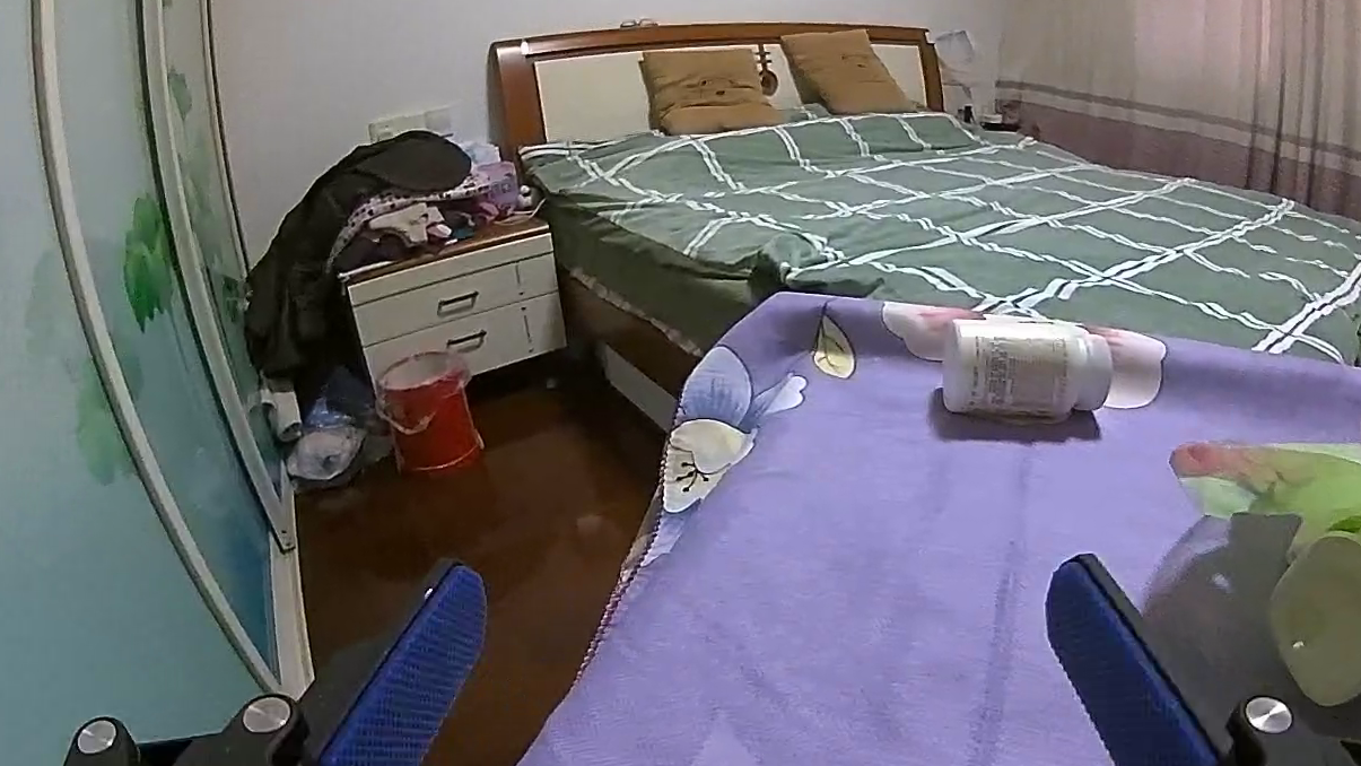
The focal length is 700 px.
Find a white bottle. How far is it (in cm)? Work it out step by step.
Position in the image: (1030, 370)
Opposite edges: (1024, 415), (1030, 320)
Size in pixels = √((1030 − 1024)² + (415 − 320)²) = 95 px
Real size ≈ 4.8 cm
Depth = focal length × real size ÷ size in pixels = 700 × 4.8 ÷ 95 = 35.4 cm
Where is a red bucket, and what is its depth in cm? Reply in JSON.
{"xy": [421, 394], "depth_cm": 152.2}
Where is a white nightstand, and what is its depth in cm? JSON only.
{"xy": [483, 298], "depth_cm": 177.0}
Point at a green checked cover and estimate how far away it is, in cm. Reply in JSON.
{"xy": [1092, 257], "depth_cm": 116.5}
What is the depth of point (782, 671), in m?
0.208
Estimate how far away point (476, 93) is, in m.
1.951
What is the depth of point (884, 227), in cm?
134.9
